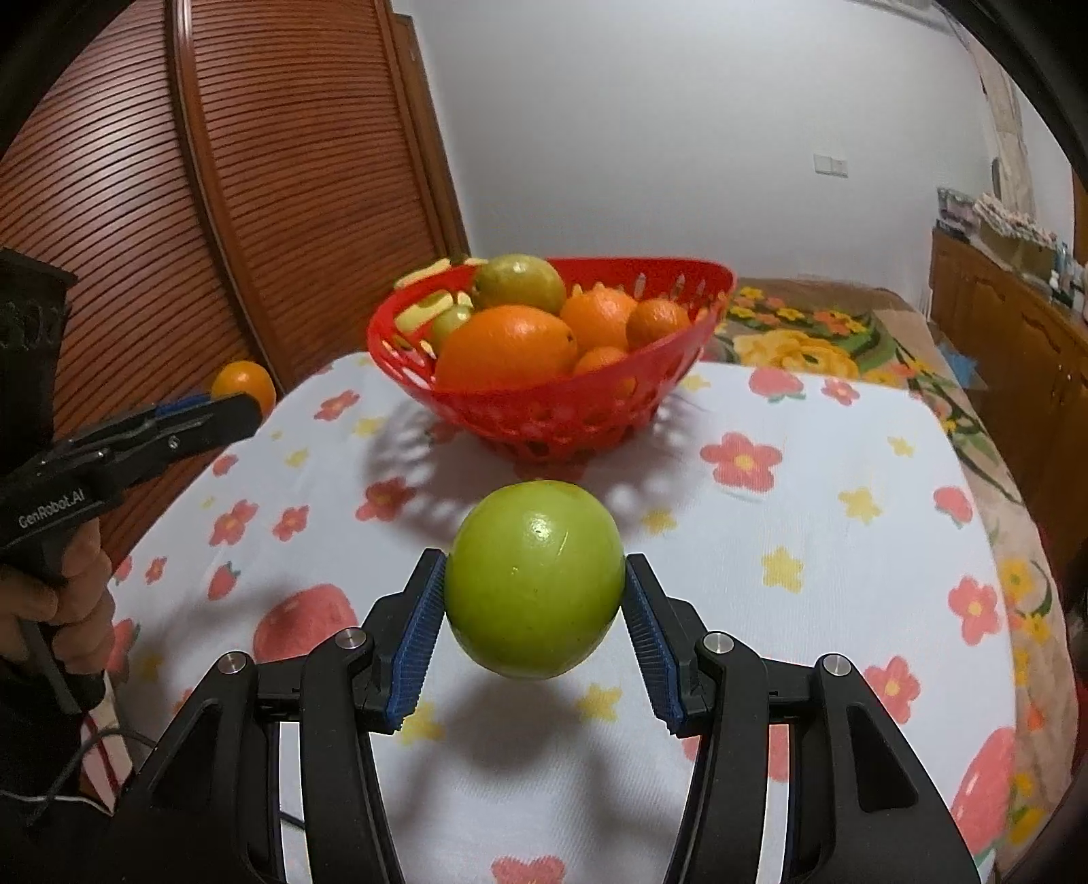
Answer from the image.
Is the flowered tablecloth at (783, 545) nearer to the camera than the orange, or the other way round?
=> the orange
For the green apple, is its width over 10 centimetres? Return a boolean.
=> false
How far does the camera sit from the red basket? Answer in centimetres.
=> 19.8 centimetres
From the flowered tablecloth, how far is the wooden slatted door at (239, 205)? Answer in centimetres.
=> 102.5 centimetres
Camera distance of the wooden slatted door? Answer in centimetres.
=> 60.2 centimetres
